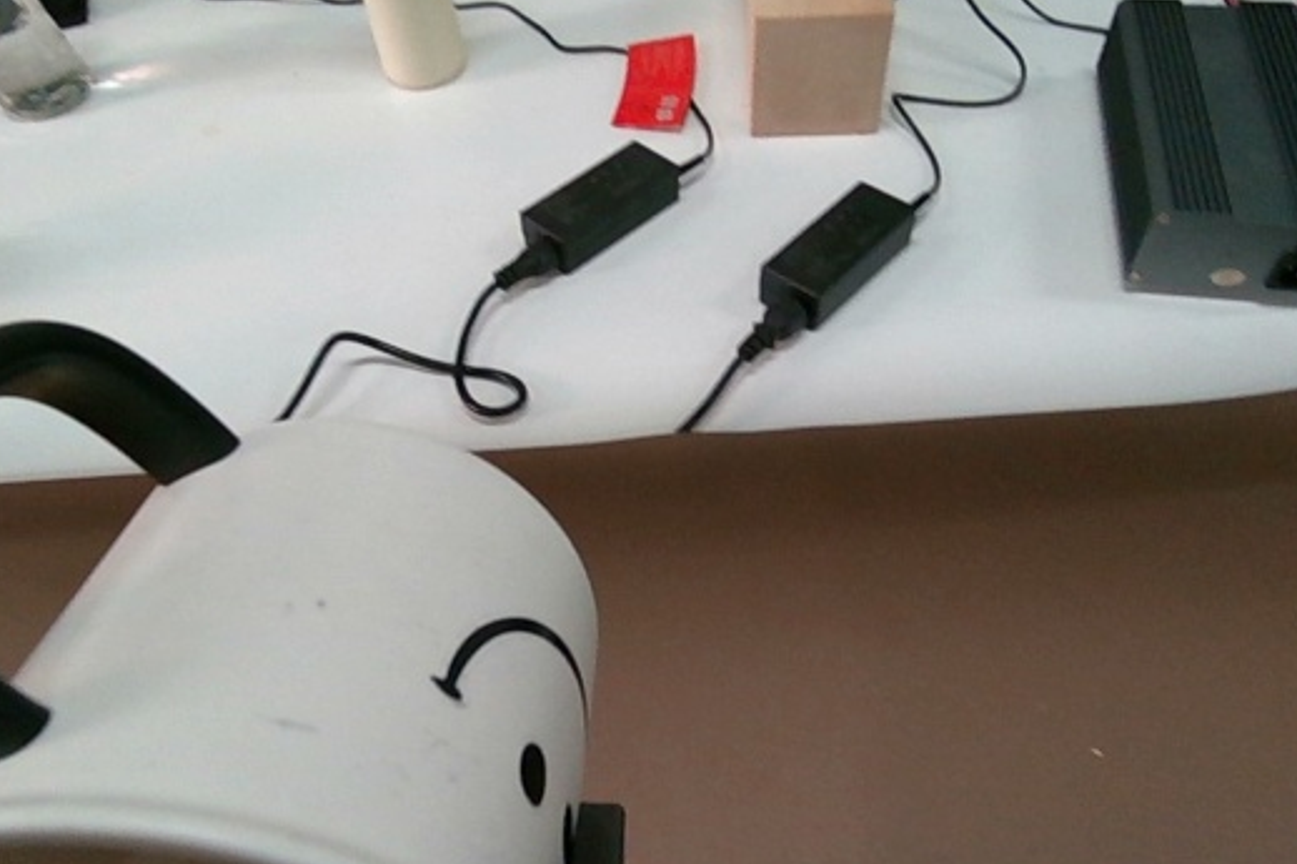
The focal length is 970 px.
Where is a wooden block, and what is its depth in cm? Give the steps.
Position in the image: (820, 3)
Opposite edges: (746, 11), (891, 5)
Size in pixels = sqrt((891 - 746)^2 + (11 - 5)^2) = 145 px
Real size ≈ 9.7 cm
Distance from the camera = focal length * real size / size in pixels = 970 * 9.7 / 145 = 64.9 cm
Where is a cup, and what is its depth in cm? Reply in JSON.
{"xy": [296, 722], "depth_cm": 11.2}
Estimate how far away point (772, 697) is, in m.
0.450
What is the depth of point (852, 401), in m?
0.570
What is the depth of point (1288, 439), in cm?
51.6
